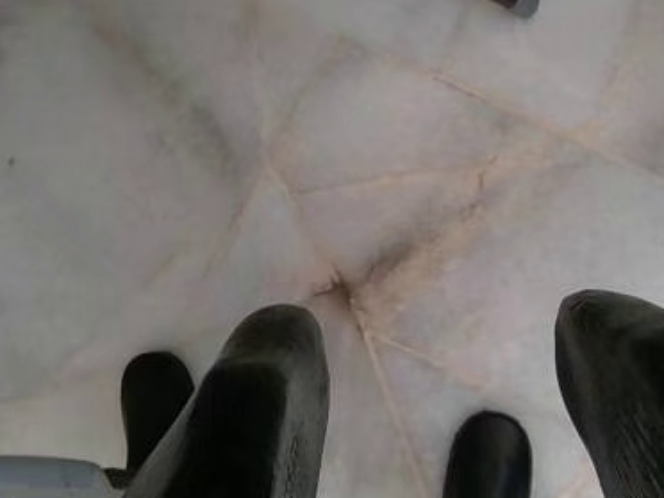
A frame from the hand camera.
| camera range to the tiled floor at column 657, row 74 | 0.644m |
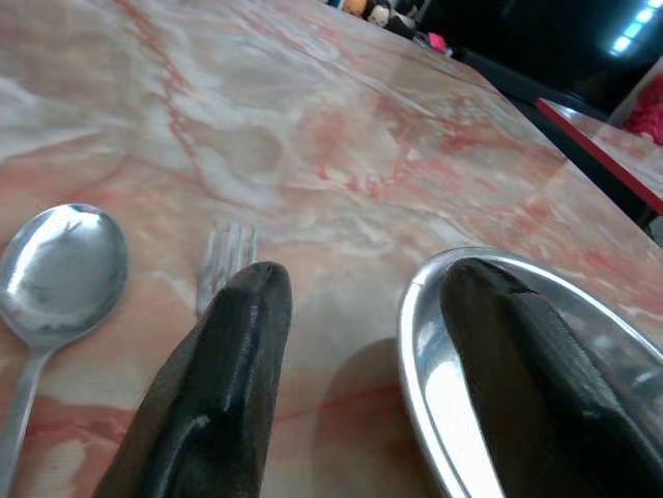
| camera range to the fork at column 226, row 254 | 0.199m |
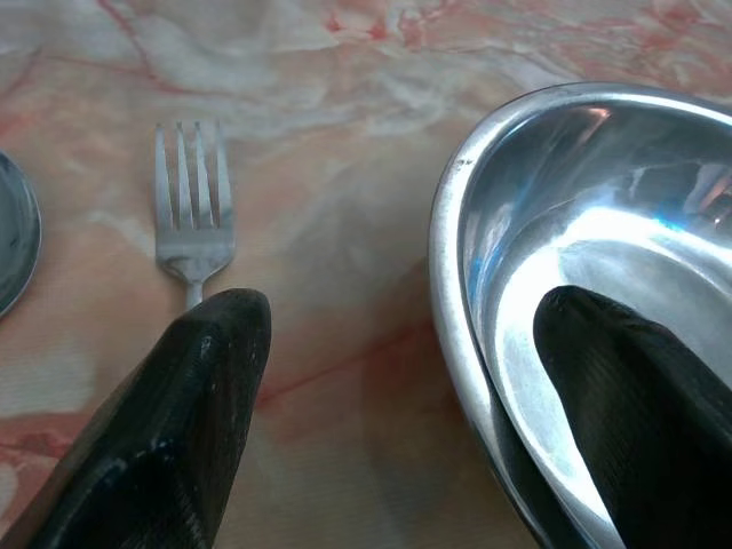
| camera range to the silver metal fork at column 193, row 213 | 0.145m |
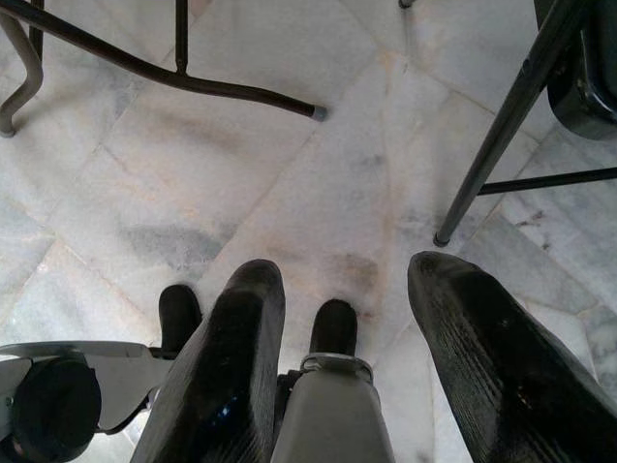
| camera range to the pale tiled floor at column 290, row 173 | 0.676m |
